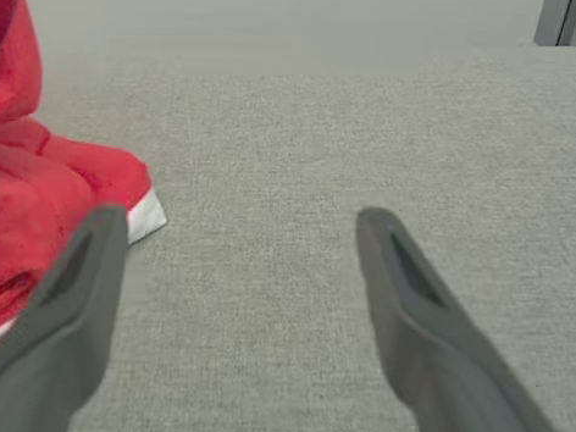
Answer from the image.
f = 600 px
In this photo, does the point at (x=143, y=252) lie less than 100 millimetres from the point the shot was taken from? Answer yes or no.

no

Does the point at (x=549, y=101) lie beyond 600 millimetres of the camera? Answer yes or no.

no

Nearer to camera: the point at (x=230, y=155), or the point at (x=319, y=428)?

the point at (x=319, y=428)

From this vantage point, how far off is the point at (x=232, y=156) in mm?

roughly 288 millimetres

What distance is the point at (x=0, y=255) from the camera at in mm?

roughly 199 millimetres

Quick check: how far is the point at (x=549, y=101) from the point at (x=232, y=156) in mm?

roughly 179 millimetres

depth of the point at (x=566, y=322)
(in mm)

roughly 209 millimetres

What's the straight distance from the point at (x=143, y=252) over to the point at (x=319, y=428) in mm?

roughly 99 millimetres

